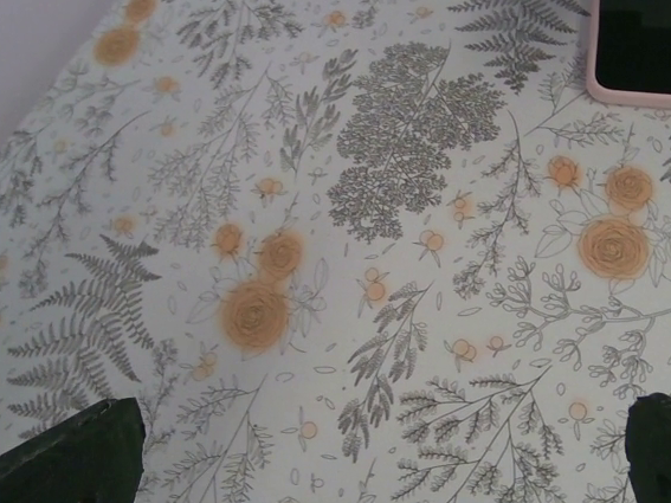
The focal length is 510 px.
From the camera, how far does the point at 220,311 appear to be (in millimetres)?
332

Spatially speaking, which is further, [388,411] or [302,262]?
[302,262]

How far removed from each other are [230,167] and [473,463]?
0.246m

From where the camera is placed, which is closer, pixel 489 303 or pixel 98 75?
pixel 489 303

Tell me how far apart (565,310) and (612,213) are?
0.067 m

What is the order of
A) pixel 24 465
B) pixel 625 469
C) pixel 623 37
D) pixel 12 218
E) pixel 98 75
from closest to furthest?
pixel 24 465 < pixel 625 469 < pixel 623 37 < pixel 12 218 < pixel 98 75

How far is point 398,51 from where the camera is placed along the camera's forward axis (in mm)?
365

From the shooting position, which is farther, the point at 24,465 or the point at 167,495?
the point at 167,495

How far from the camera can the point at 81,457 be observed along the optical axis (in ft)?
0.264

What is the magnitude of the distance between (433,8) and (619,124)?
0.519 feet

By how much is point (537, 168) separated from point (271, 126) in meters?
0.185

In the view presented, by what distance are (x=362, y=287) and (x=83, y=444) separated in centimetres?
24.1

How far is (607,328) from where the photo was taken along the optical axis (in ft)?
0.904

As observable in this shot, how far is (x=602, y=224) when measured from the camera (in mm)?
294

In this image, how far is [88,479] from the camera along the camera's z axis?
0.083 m

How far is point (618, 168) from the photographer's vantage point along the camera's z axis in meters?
0.302

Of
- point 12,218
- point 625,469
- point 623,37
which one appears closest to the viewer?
point 625,469

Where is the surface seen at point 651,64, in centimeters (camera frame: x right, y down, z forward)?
(20.2, -12.0, 30.9)

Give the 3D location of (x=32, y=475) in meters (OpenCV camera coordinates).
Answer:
(-0.040, 0.029, 0.071)

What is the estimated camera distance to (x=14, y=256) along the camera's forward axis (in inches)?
15.04

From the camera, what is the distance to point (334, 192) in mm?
341

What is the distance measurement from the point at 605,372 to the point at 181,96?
345mm

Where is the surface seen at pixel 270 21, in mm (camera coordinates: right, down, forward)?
(-50, -179, 400)
